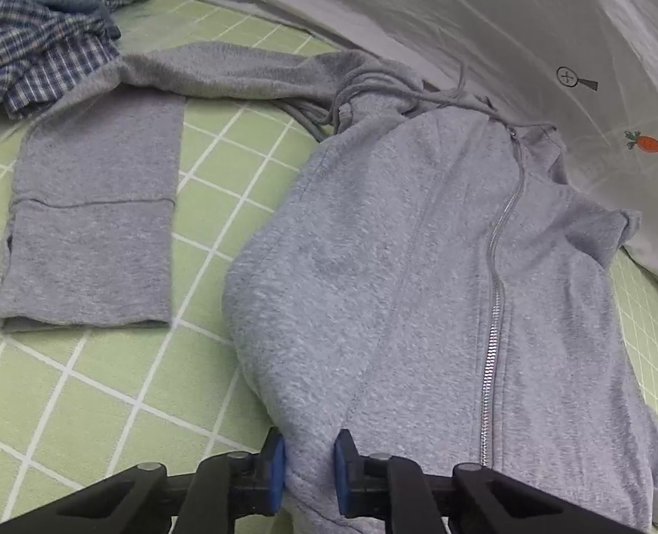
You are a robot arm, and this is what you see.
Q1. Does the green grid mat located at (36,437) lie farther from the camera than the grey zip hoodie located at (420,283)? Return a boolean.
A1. False

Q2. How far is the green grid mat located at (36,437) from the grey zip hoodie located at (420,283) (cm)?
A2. 21.5

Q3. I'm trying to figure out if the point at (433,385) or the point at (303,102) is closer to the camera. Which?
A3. point at (433,385)

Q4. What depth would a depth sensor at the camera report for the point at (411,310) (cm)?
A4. 22.1

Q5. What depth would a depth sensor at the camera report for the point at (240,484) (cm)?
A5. 8.5

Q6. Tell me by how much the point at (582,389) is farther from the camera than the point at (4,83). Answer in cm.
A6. 5.5

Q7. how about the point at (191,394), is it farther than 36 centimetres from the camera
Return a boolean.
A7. False

